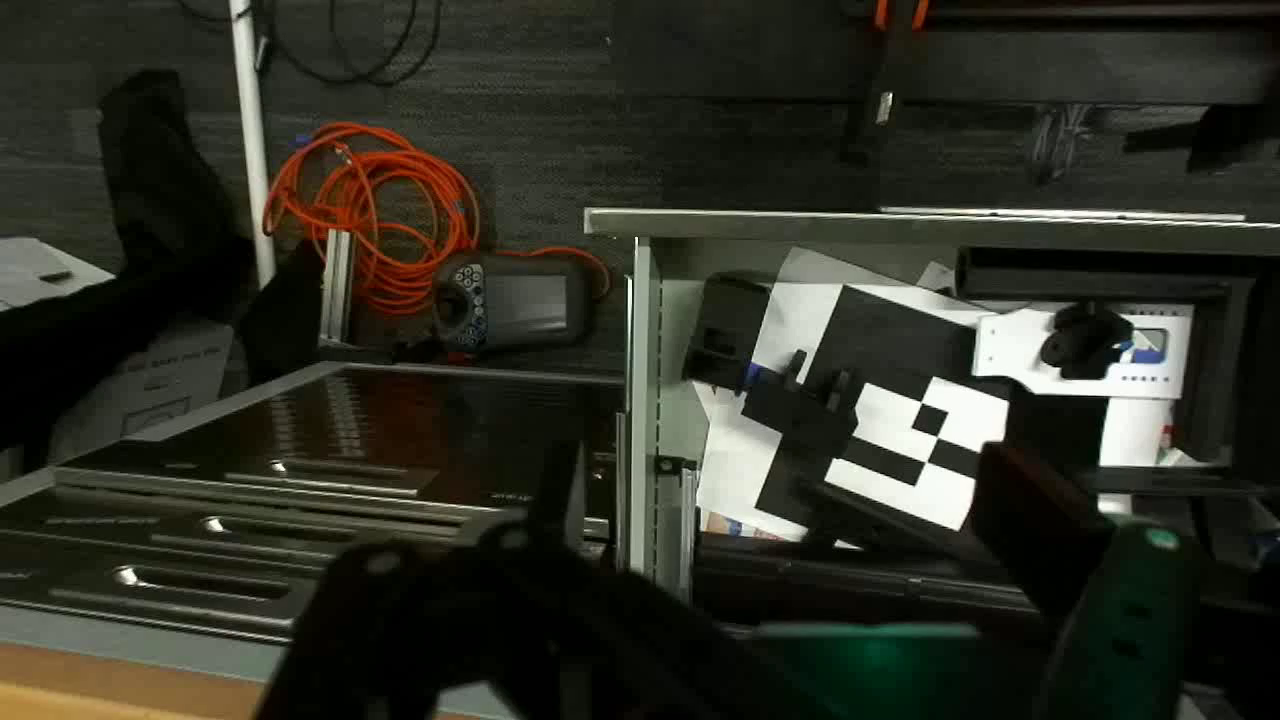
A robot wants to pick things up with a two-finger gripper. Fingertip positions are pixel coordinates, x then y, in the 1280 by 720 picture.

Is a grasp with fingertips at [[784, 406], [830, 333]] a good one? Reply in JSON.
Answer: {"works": false, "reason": "finger_hits_object"}

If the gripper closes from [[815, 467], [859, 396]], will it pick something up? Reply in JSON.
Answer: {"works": false, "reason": "off_balance"}

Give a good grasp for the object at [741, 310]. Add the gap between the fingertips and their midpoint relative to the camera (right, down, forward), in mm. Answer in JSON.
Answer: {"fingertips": [[736, 420], [783, 347]], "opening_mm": 66, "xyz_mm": [86, 15, 544]}

